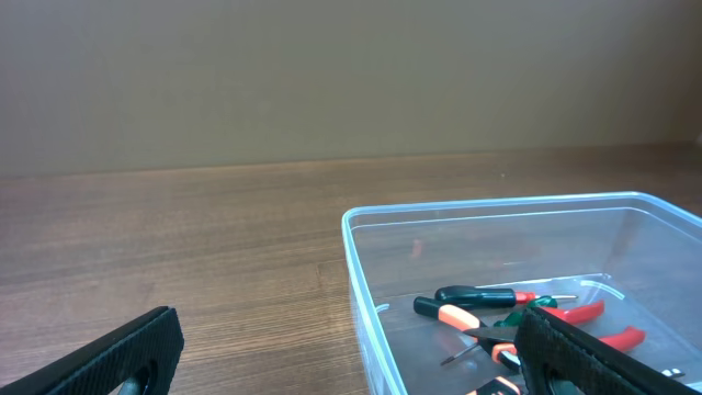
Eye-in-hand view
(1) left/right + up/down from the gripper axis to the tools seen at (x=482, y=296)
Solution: right by 12.1 centimeters, down by 15.4 centimeters
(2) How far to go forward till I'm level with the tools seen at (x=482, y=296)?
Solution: 18.6 centimeters
